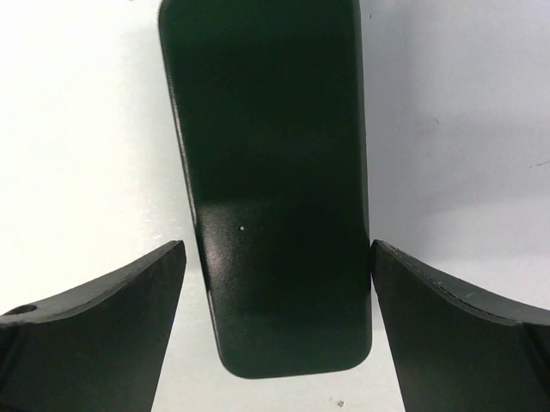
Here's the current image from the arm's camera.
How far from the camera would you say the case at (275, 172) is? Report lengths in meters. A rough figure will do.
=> ~0.13 meters.
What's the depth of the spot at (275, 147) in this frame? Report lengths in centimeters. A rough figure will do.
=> ~13 centimeters.
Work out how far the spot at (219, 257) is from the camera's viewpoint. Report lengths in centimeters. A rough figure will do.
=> ~14 centimeters.
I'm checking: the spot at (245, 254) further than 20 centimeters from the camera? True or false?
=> False.
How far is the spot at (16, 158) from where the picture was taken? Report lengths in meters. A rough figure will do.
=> ~0.16 meters.
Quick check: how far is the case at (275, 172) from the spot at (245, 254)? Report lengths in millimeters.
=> ~37 millimeters.
